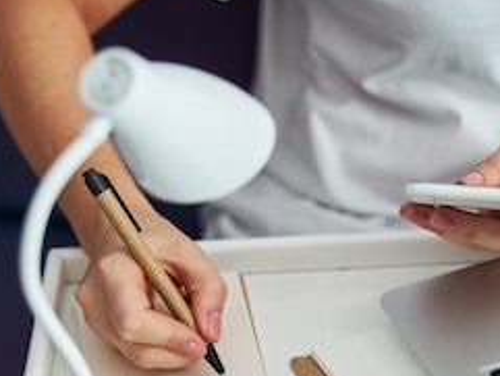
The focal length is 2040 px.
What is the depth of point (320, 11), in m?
1.575
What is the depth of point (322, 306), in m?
1.412
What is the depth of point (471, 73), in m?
1.528
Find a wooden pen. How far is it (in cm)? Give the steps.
Position in the image: (144, 254)
Edges: (88, 169), (223, 372)
Apparent size = sqrt((223 - 88)^2 + (372 - 169)^2) = 244 px
True size: about 15.2 cm
Distance = focal length * true size / apparent size = 2040 * 15.2 / 244 = 127.1 cm
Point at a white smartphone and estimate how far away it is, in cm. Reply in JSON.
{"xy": [471, 196], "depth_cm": 126.8}
